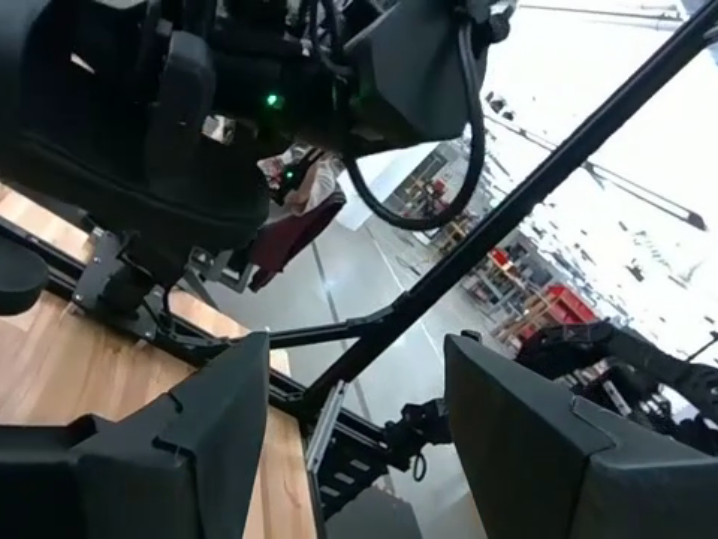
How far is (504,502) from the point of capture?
0.08 metres

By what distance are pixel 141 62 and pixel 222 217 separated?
7.4cm

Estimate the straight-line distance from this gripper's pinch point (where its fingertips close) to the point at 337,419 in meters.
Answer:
0.84

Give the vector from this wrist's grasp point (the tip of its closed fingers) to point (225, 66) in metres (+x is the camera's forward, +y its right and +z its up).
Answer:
(0.123, -0.067, 0.119)

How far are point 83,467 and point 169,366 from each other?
0.72 metres

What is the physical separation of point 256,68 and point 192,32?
0.05 metres

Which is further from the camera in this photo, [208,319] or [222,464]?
[208,319]

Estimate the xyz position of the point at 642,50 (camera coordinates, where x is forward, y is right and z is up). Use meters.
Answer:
(3.578, 1.991, 1.548)

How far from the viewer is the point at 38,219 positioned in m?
0.70

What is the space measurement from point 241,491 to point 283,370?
0.83 m

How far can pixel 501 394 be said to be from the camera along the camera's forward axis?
0.256ft

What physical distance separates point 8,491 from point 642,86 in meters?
0.80

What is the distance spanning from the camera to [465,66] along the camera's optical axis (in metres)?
0.25

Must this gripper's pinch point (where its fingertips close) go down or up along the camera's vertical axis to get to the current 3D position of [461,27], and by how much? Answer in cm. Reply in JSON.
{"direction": "up", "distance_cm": 13.4}

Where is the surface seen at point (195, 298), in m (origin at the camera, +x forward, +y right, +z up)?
(0.877, -0.305, -0.054)

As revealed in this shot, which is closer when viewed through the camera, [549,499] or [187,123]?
[549,499]

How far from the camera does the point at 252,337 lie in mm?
102

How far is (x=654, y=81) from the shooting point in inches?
26.29

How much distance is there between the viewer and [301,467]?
0.75 meters

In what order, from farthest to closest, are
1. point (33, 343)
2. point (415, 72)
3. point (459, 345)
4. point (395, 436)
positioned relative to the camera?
1. point (395, 436)
2. point (33, 343)
3. point (415, 72)
4. point (459, 345)

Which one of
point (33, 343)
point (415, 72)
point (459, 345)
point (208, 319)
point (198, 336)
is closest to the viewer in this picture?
point (459, 345)

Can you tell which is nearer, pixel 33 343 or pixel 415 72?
pixel 415 72

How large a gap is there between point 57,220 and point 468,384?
0.82 meters

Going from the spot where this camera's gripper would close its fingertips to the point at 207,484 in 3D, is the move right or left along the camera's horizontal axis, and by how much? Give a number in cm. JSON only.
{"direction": "left", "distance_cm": 2.2}

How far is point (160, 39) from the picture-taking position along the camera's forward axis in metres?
0.19

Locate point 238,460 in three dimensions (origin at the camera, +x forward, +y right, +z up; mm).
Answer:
(79, -20, -32)

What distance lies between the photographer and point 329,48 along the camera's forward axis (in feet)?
0.83
